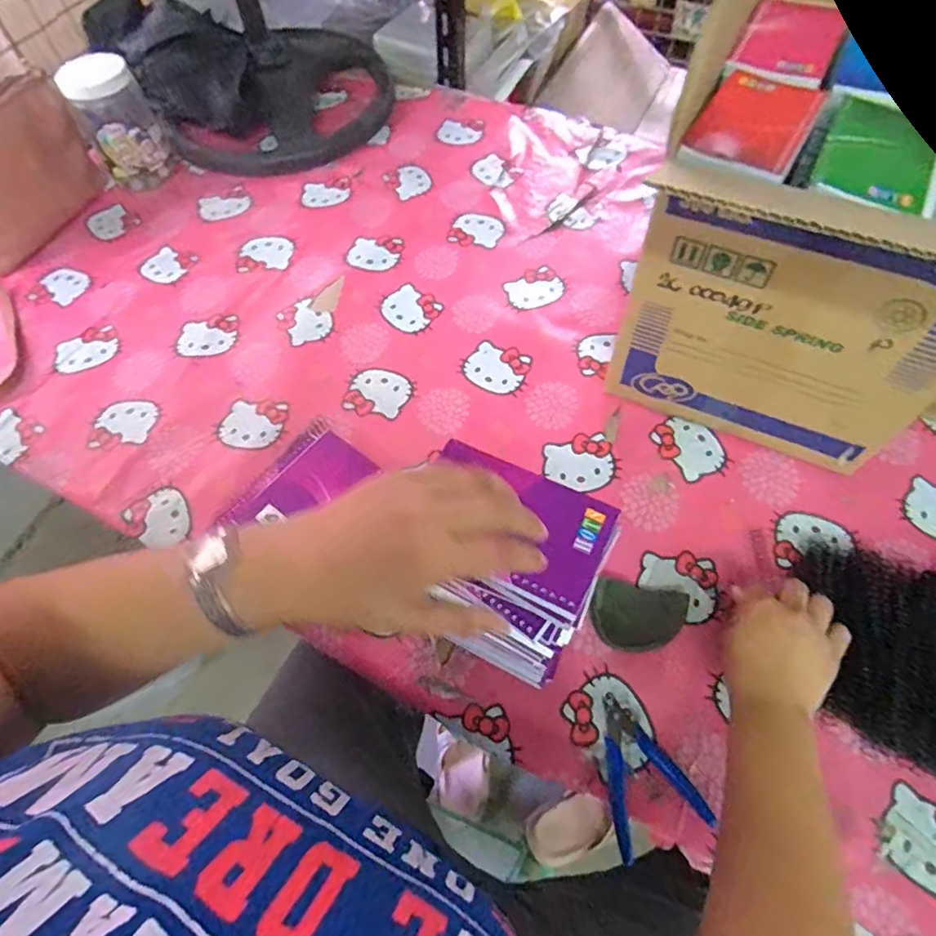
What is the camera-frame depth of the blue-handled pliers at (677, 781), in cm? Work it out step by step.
Edges: (609, 694), (627, 866)
Real size parallel to the image plane ≈ 15.0 cm
Size in the image = √((627 − 609)² + (866 − 694)²) = 173 px
Focal length ≈ 570 px
Depth = focal length × real size ÷ size in the image = 570 × 15.0 ÷ 173 = 49.4 cm
